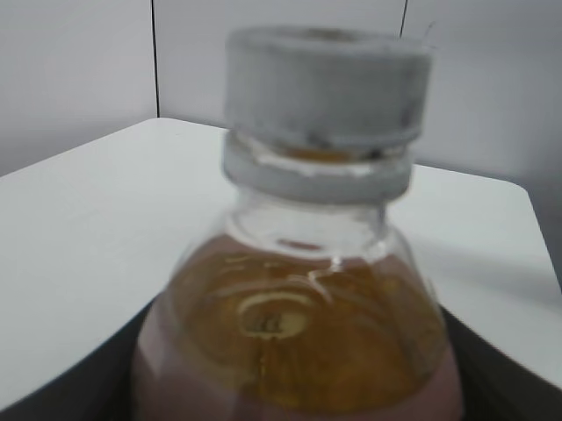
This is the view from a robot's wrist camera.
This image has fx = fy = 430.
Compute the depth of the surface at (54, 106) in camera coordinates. 59.1 cm
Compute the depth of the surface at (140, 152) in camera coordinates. 60.4 cm
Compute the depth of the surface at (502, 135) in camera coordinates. 59.7 cm
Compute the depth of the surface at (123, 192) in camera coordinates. 49.0 cm
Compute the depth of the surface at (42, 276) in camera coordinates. 34.8 cm
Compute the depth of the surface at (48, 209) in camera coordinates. 44.4 cm
